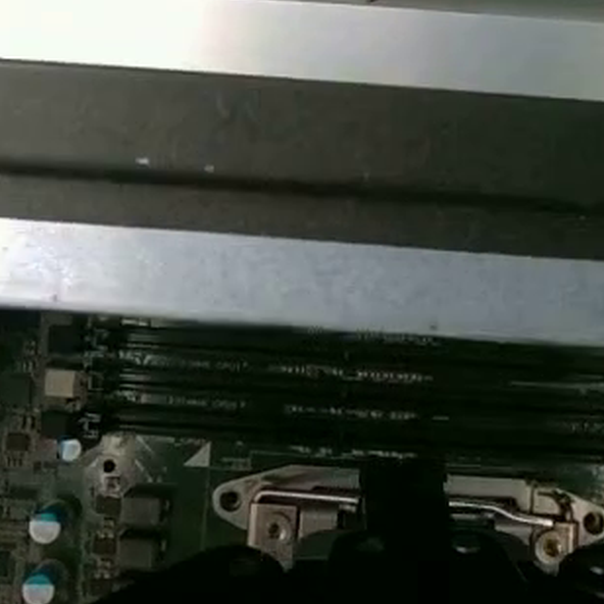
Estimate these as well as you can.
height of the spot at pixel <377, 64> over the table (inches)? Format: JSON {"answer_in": 0.0}
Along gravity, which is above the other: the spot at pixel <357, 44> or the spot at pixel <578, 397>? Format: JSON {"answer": "spot at pixel <578, 397>"}
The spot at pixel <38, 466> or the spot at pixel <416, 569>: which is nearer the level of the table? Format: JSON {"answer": "spot at pixel <38, 466>"}
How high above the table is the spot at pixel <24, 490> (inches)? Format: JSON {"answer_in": 1.0}
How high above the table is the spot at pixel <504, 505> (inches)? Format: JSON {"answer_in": 1.1}
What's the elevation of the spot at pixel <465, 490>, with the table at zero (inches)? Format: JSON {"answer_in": 1.1}
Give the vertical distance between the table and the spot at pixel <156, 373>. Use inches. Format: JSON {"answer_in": 1.1}
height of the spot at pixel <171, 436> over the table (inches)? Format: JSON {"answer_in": 1.0}
